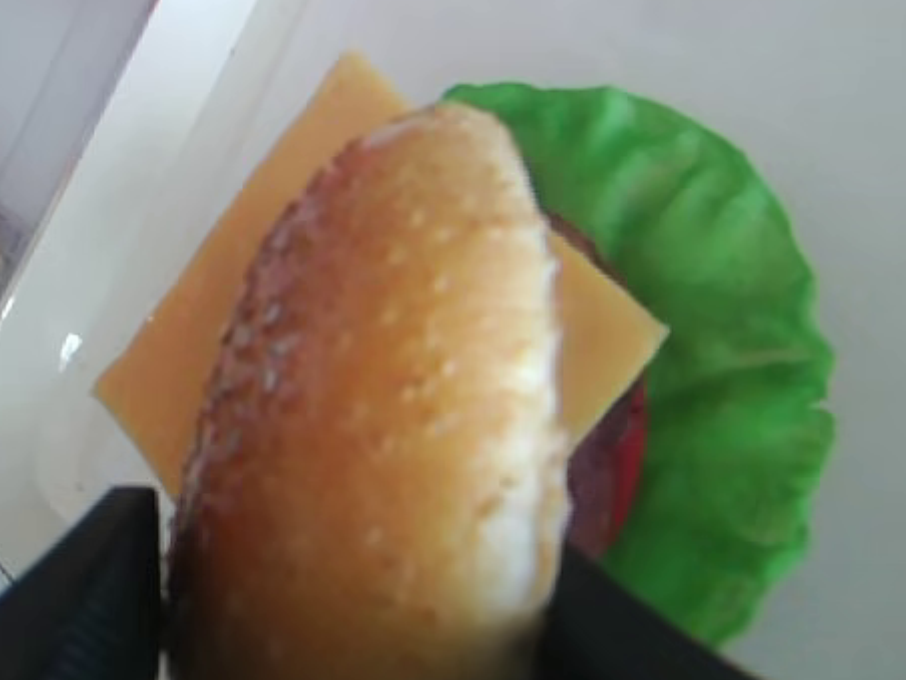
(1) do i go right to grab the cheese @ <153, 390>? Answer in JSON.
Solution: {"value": false}
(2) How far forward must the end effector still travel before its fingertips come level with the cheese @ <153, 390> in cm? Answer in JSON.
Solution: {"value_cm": 8.0}
